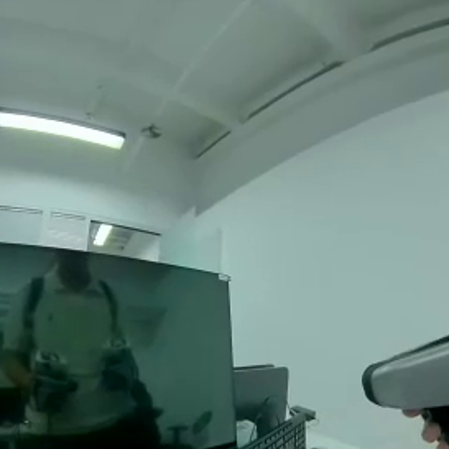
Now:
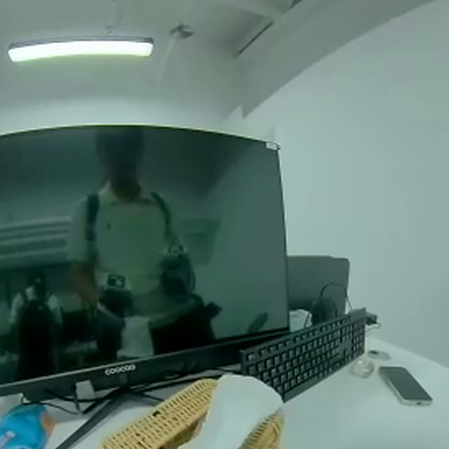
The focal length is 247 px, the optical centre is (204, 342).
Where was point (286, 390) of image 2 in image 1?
out of view
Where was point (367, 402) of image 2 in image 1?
out of view
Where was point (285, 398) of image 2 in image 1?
out of view
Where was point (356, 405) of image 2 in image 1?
out of view
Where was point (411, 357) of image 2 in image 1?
out of view
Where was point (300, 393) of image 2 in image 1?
out of view
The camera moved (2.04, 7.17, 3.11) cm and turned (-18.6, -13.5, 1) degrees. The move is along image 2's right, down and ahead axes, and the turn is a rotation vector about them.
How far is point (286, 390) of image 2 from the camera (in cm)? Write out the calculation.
Same point in image 1: out of view, so can't triangulate
Depth ≈ 43.7 cm
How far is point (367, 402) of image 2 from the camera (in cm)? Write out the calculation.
Same point in image 1: out of view, so can't triangulate
Depth ≈ 42.1 cm
